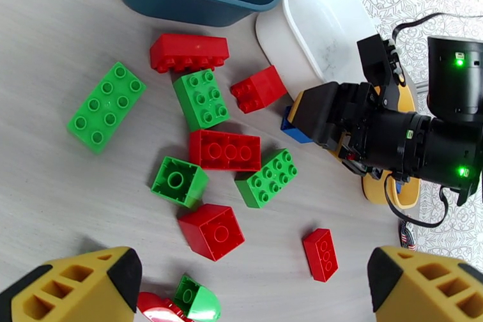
To line up with the gripper, the white tub near (327, 22) should be shifted sideways, as seen in the image, to the left.
Shifting the squat red cube near (211, 231) onto where the legos near (225, 148) is means going, along the camera's axes, 0.3 in to the right, 2.4 in up and 1.6 in forward.
Vertical direction of the white tub near (327, 22) from the legos in the frame: up
toward the squat red cube near (211, 231), the camera-relative depth direction for the white tub near (327, 22): closer
